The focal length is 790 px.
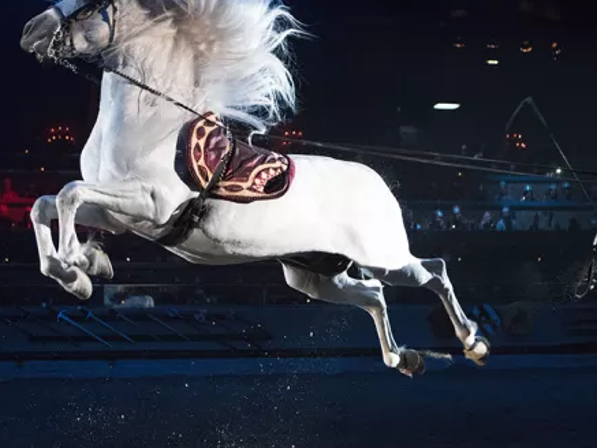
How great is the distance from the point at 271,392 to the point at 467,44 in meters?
5.22

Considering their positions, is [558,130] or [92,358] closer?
[92,358]

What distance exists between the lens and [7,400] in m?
7.74

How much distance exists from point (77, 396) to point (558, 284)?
622 centimetres

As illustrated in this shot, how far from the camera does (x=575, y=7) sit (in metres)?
9.62

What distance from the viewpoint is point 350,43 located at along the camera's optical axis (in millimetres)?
10313

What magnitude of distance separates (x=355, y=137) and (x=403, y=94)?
882 mm

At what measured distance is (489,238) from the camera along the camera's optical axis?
10738 millimetres

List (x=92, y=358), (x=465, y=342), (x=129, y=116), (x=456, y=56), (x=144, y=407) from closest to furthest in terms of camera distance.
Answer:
1. (x=129, y=116)
2. (x=465, y=342)
3. (x=144, y=407)
4. (x=92, y=358)
5. (x=456, y=56)

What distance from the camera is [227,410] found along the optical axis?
7333 millimetres

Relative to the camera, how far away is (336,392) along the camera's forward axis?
27.0ft

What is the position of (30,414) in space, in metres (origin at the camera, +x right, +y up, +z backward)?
(-2.43, -1.73, -7.22)

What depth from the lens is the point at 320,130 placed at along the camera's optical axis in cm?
1084

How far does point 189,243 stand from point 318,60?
7.54m

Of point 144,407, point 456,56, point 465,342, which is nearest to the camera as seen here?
point 465,342

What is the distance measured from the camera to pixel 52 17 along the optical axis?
2990 mm

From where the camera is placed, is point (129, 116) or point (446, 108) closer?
point (129, 116)

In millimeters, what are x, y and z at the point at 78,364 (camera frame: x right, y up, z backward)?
(-2506, -1594, -9040)

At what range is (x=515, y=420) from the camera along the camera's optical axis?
7041 millimetres

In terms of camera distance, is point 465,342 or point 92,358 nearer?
point 465,342

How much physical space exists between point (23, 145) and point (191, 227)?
24.7 feet

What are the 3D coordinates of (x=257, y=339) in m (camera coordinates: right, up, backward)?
(-0.49, -1.38, -9.52)

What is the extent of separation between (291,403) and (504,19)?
5425mm
